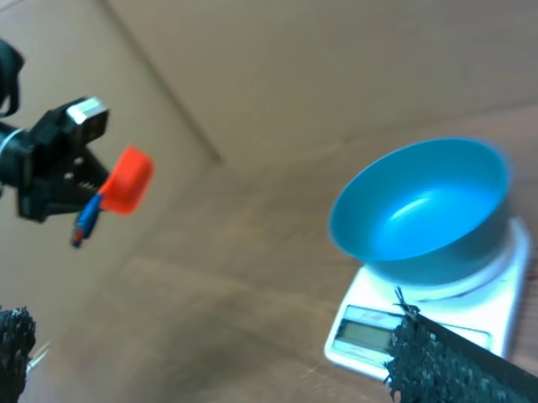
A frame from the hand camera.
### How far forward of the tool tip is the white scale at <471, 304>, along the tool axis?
19 centimeters

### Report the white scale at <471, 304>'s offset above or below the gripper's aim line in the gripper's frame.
15 centimeters down

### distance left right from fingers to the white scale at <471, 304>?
22 centimeters right

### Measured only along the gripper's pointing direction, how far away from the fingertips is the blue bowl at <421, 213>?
30 centimeters

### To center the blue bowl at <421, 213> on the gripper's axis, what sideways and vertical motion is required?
22 centimeters right and 12 centimeters down

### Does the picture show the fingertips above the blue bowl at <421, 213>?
no

